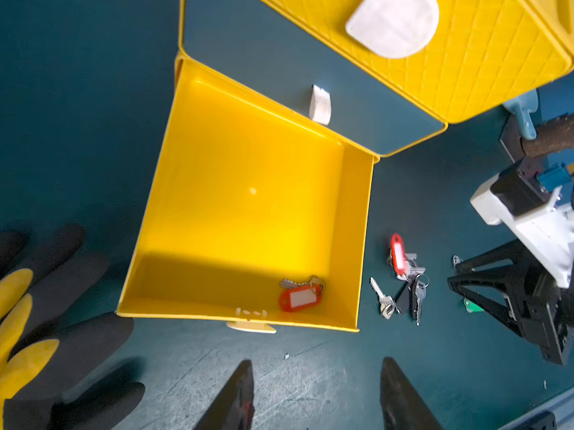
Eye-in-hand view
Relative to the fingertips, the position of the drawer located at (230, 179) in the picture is higher.
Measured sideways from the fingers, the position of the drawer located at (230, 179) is 8.4 cm to the left.
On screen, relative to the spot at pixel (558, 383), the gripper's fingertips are higher.
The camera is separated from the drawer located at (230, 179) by 25.9 cm.
